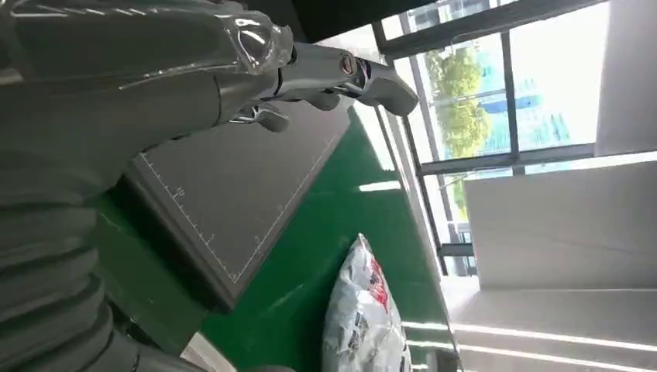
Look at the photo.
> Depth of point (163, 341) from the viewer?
It's 26.4 cm away.
